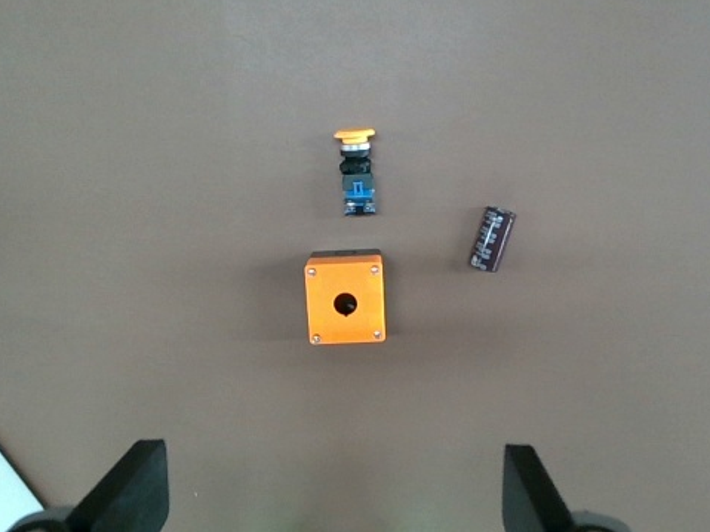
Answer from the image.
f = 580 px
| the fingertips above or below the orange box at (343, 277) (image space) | below |
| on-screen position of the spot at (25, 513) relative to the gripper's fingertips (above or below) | below |
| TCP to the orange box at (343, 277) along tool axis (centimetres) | 36.7 |
